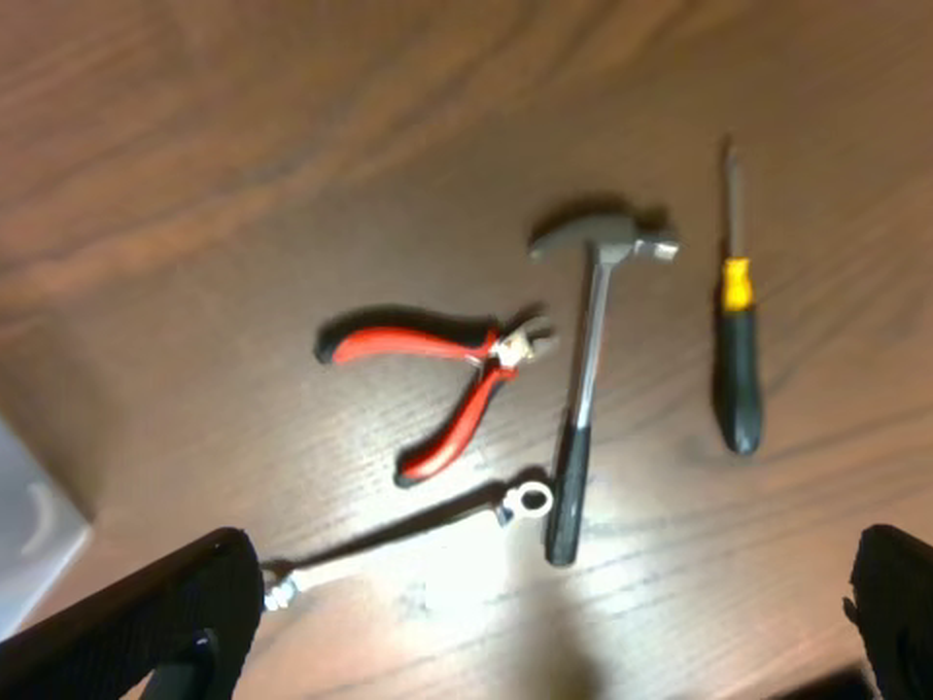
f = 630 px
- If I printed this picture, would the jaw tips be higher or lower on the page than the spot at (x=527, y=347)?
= Lower
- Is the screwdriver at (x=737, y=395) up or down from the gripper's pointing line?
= down
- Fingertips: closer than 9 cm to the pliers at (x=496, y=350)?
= No
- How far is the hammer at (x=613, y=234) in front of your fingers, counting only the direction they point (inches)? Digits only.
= 7.9
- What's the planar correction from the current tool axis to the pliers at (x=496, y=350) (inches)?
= 0.9 left and 2.0 down
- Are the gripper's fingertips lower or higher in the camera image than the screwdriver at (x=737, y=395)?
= Lower
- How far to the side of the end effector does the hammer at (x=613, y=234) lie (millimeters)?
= 29 right
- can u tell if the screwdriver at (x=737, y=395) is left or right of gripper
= right
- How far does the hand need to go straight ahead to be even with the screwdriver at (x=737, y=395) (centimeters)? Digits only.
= 19.8
